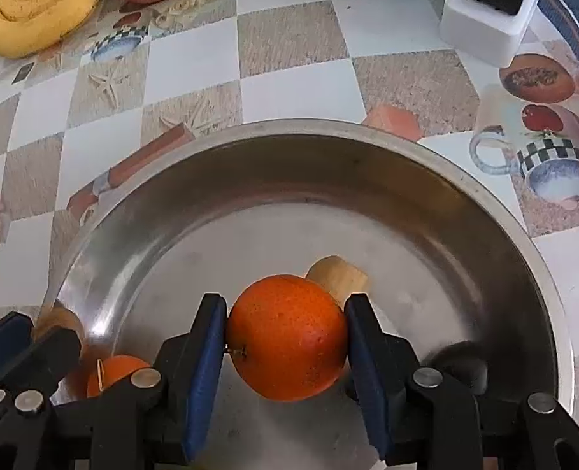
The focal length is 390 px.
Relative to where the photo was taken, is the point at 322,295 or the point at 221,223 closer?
the point at 322,295

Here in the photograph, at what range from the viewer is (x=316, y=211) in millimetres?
182

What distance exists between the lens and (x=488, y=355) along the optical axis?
0.135 metres

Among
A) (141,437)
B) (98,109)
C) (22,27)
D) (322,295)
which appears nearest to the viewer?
(141,437)

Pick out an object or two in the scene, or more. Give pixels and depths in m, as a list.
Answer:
- round orange tangerine (286, 345): 0.106 m
- wide stainless-steel bowl (506, 251): 0.137 m

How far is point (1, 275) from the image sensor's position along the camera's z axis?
21.5 cm

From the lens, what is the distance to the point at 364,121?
195mm

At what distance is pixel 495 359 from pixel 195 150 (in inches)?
6.20

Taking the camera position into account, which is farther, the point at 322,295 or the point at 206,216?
the point at 206,216

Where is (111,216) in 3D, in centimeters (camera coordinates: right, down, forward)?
(-8.4, -0.8, 17.1)

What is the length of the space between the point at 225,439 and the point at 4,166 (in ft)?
0.837

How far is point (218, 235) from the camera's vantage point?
0.188 metres

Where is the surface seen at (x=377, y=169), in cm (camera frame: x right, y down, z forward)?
(3.8, -2.8, 16.2)

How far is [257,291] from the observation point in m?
0.114

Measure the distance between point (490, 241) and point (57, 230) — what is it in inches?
9.34

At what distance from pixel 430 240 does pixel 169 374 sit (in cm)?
12.3

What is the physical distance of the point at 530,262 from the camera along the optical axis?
12.9cm

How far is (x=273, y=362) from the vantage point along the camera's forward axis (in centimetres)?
10.7
